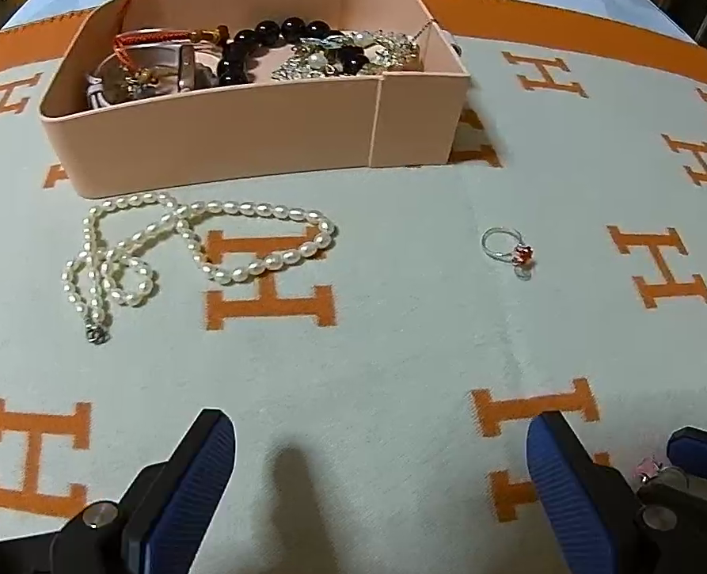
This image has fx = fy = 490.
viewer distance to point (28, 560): 6.5 cm.
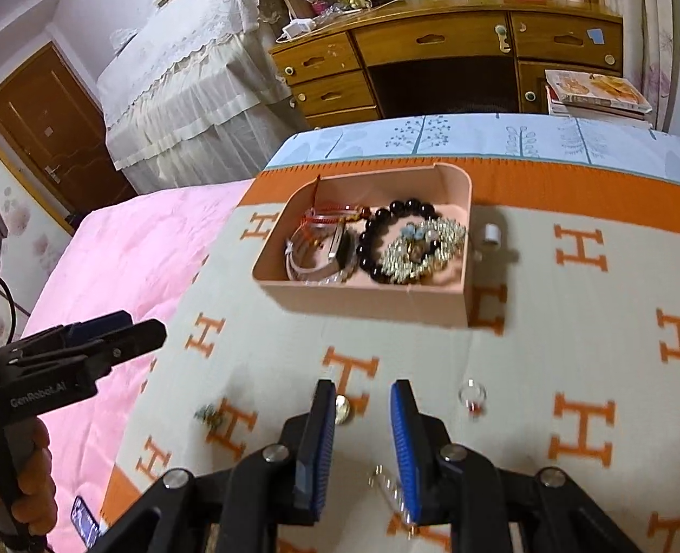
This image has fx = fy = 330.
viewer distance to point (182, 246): 72.1 cm.
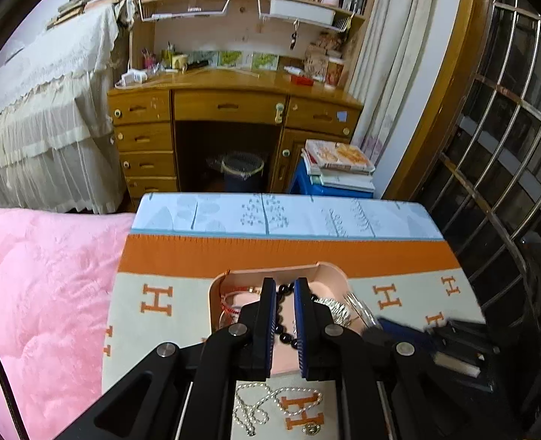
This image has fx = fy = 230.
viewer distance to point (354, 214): 45.3 cm.
